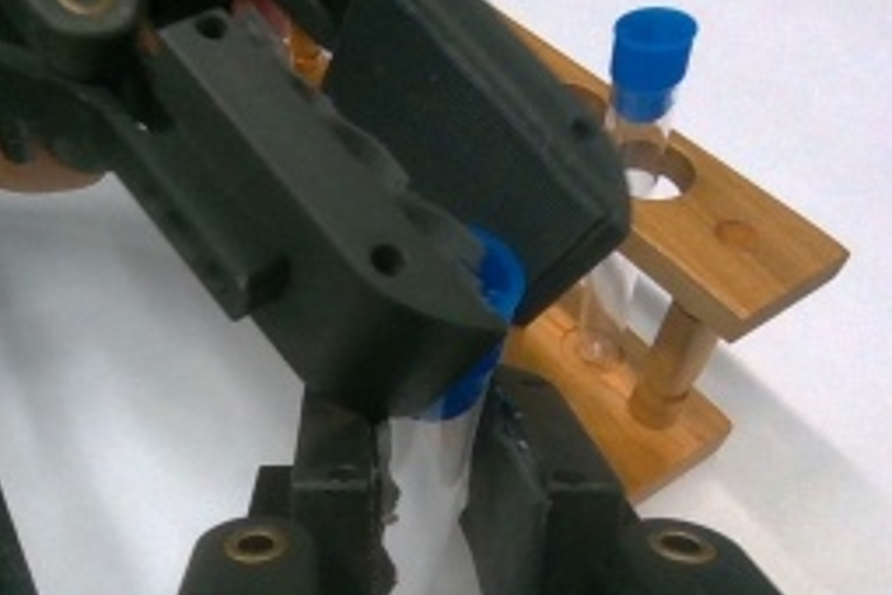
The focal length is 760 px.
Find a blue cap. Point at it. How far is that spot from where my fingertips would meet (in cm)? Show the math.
Where the fingertips would meet: at (409, 432), depth ~ 11.2 cm
Blue cap: at (655, 29), depth ~ 15.6 cm
Ahead = object depth - fingertip depth = 15.6 - 11.2 = 4.4 cm
Right of the fingertips ~ 5.4 cm
Down from the fingertips ~ -8.0 cm
Distance = sqrt(ahead**2 + right**2 + down**2) = sqrt(4.4**2 + 5.4**2 + (-8.0)**2) = 10.6 cm
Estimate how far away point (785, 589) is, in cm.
21.0
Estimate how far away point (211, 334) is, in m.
0.271
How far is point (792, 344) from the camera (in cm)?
25.8
